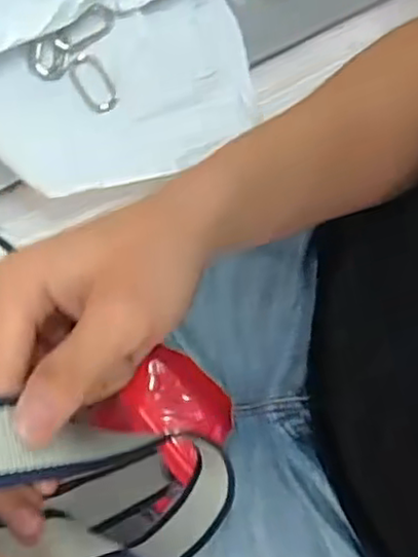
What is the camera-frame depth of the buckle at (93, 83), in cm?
48.1
